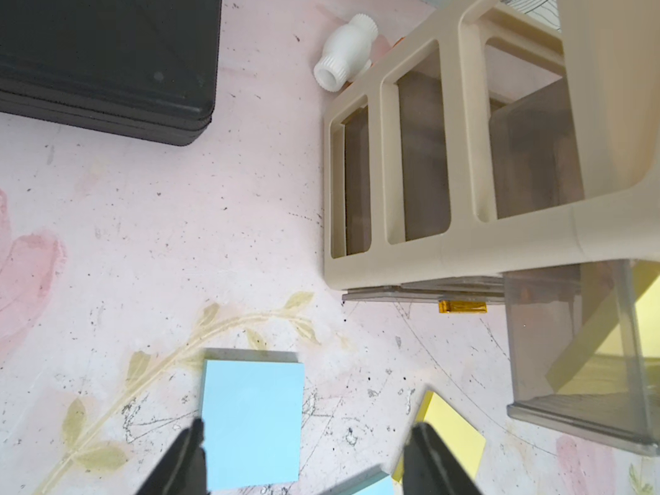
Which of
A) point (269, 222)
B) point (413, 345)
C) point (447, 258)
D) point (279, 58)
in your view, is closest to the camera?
point (447, 258)

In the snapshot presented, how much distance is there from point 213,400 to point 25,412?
4.35 inches

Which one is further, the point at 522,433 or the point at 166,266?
the point at 522,433

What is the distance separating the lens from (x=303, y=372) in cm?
33.1

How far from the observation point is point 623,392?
0.576 ft

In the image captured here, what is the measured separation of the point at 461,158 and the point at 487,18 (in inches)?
3.32

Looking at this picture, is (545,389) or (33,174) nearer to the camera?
(545,389)

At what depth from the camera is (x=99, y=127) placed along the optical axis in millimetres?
270

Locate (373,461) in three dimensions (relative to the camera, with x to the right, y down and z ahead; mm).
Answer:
(35, 165, 364)

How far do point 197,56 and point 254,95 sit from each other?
92 mm

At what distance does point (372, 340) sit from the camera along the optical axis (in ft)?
1.245

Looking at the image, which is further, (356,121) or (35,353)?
(356,121)

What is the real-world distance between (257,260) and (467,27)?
0.212 meters

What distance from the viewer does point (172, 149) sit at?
309 millimetres

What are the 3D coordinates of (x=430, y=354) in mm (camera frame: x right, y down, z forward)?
(94, 93, 411)

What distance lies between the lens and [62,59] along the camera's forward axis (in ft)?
0.721

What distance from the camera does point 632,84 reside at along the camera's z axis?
0.172m

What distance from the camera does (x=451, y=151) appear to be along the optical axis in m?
0.236

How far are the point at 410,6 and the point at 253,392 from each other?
0.422 m

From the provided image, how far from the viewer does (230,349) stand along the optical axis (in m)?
0.314

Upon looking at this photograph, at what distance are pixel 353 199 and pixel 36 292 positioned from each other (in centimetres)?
23.2

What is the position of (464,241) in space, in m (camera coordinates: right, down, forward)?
(0.070, -0.004, 0.224)

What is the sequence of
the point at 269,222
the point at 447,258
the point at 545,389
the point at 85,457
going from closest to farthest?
the point at 545,389 < the point at 447,258 < the point at 85,457 < the point at 269,222
